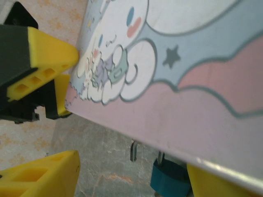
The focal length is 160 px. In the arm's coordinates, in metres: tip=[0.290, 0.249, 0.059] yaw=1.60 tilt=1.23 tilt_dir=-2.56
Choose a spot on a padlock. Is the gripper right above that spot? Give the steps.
Padlock: at (169, 181)
Where the gripper would land: (178, 160)
Offset right in the picture ~ -0.001 m
Offset up in the picture ~ -0.012 m
Picture right, in the arm's axes = (cos(yaw), sin(yaw)) = (cos(1.60), sin(1.60)) = (-0.029, 1.000)
Picture up, in the arm's axes = (-sin(yaw), cos(yaw)) = (-1.000, -0.029)
Move = offset right * picture right + offset up * picture up = -0.001 * (-0.029, 1.000) + (-0.012) * (-1.000, -0.029) = (0.012, -0.001) m
New position = tip + move = (0.290, 0.249) + (0.012, -0.001) = (0.302, 0.248) m
Length of the move = sqrt(0.012**2 + (-0.001)**2) = 0.012 m
Lined up (within 0.02 m)? 0.012 < 0.02, so yes
